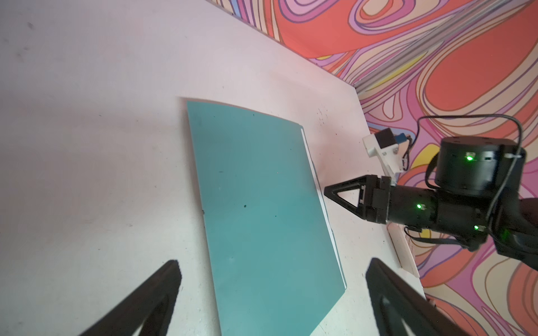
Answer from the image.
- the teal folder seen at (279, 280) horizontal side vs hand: right
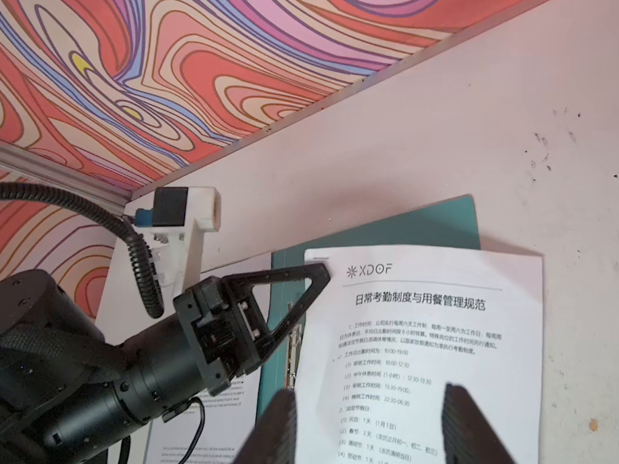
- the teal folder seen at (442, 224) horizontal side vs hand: right
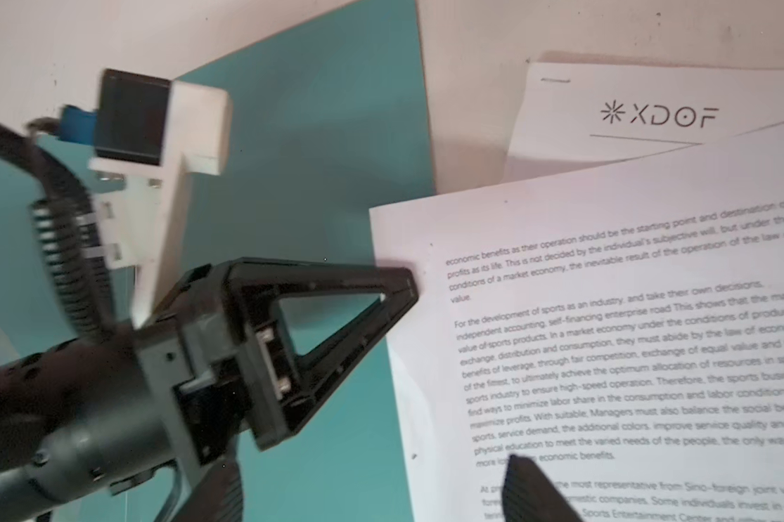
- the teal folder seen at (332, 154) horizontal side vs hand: left
